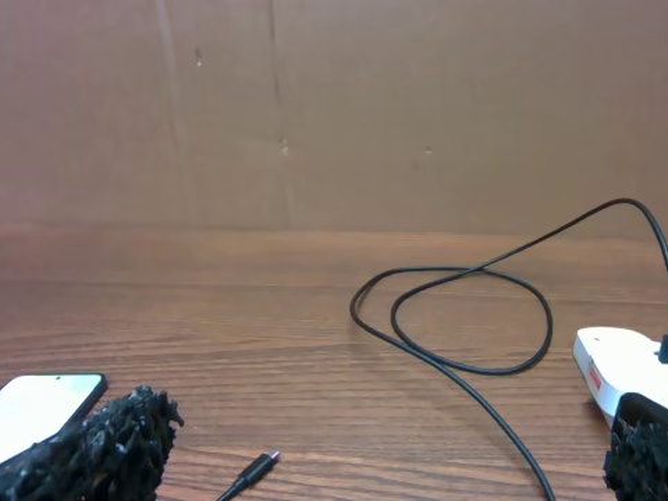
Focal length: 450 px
- forward fingertip travel left to the phone (inches): 7.2
- the phone L-R distance from jaws (inches; use signs: + is left): 10.5
